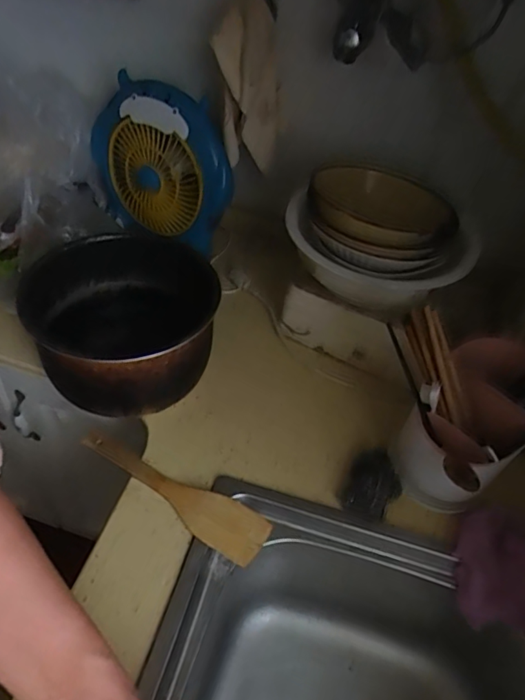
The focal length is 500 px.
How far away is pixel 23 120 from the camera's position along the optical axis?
0.713 m

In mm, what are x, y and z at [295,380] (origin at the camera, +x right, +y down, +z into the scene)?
(48, 44, 710)

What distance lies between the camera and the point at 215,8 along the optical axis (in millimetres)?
663

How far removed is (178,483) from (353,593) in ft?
0.846

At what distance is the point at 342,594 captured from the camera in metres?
0.617

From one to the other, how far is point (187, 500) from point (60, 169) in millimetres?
519

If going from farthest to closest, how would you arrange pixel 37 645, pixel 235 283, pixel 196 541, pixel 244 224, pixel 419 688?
pixel 244 224, pixel 235 283, pixel 419 688, pixel 196 541, pixel 37 645

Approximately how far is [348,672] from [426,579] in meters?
0.187

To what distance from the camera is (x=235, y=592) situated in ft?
2.030

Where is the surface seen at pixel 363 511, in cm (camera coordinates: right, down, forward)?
(11.2, 18.0, 55.2)

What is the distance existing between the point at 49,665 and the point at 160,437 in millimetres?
306

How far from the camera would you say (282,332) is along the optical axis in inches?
29.49

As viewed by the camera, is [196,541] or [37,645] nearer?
[37,645]

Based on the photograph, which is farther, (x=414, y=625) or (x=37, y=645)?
(x=414, y=625)

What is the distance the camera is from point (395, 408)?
2.133ft

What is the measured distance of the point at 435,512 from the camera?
1.841 feet

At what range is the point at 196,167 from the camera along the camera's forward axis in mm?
715

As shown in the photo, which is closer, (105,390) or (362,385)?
(105,390)

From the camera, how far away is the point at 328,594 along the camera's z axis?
2.024ft

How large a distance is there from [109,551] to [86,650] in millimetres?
193

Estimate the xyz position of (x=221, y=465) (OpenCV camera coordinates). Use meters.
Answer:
(-0.049, 0.138, 0.594)

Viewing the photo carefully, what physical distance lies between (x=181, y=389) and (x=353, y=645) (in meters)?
0.387

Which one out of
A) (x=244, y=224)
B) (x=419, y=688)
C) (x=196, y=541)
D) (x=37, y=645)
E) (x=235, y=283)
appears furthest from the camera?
(x=244, y=224)
